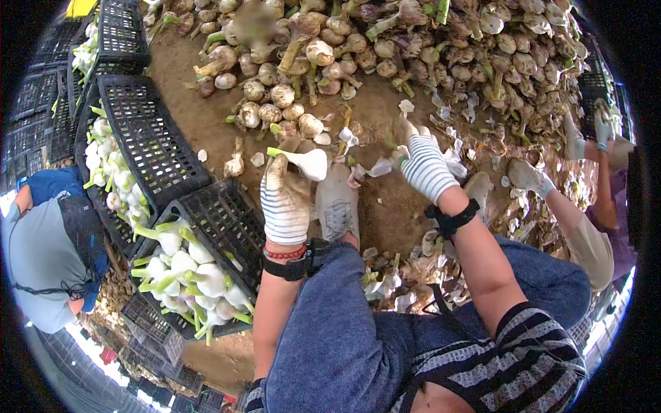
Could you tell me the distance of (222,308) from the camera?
38.0cm

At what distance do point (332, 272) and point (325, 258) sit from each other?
34 millimetres

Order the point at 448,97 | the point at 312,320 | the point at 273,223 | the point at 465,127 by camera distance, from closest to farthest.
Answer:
the point at 312,320, the point at 273,223, the point at 448,97, the point at 465,127

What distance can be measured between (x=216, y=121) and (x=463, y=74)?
619 millimetres

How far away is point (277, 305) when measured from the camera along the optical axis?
0.958 ft

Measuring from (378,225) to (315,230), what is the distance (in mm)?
160

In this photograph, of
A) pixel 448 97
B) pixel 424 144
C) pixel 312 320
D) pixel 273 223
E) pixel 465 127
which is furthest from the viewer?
pixel 465 127

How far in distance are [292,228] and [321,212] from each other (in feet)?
0.644

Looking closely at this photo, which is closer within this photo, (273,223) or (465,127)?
(273,223)

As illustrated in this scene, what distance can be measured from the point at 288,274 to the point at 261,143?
1.062 ft

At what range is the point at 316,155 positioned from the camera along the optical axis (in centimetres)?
29.6

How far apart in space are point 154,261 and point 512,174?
99.9 centimetres

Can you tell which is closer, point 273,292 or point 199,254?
point 273,292

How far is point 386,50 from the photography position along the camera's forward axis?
31.7cm

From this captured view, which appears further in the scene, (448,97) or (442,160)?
(448,97)

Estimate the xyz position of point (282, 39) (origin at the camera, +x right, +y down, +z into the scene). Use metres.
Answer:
(-0.084, -0.339, 0.343)

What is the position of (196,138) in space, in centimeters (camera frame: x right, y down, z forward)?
(-34.7, -16.9, 48.8)

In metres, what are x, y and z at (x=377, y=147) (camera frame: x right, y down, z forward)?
(0.127, -0.121, 0.460)

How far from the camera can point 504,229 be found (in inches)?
20.15

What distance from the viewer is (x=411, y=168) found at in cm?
31.3

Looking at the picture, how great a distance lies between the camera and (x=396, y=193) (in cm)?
49.5

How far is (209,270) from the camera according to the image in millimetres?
334

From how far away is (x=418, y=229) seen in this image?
1.710ft
